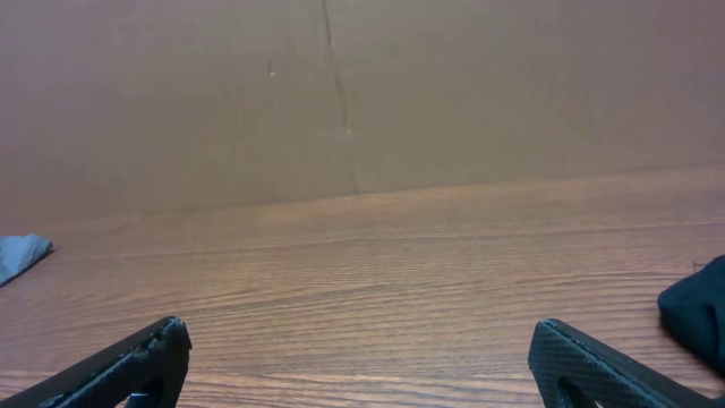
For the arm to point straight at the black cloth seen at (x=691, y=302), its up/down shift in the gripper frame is 11.0 centimeters down.
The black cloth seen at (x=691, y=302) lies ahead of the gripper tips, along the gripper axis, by 14.7 centimeters.
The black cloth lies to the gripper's right.
